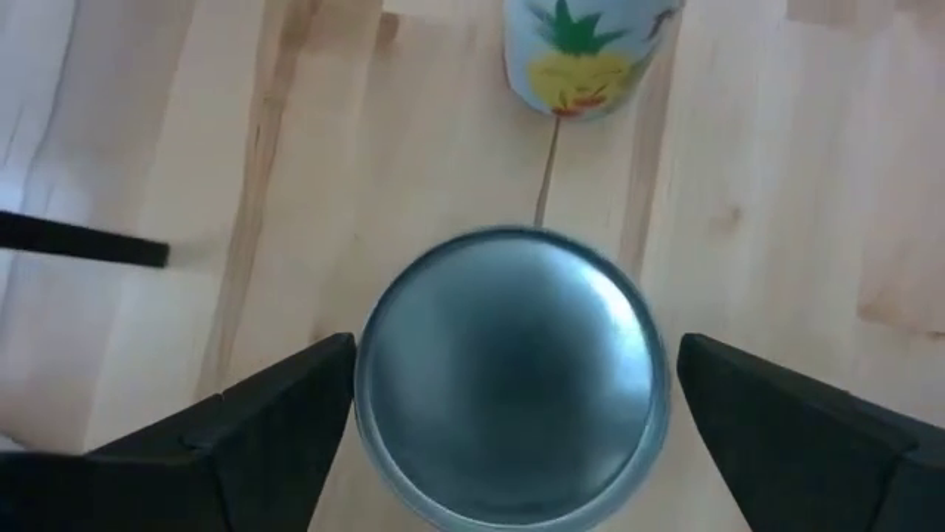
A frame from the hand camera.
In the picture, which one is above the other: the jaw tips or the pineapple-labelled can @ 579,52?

the pineapple-labelled can @ 579,52

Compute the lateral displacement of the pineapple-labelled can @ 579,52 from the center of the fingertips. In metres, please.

right by 0.022

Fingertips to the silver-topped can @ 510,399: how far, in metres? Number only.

0.011

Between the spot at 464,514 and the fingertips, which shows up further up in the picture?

the fingertips

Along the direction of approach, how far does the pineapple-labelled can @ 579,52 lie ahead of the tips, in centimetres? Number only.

6.7

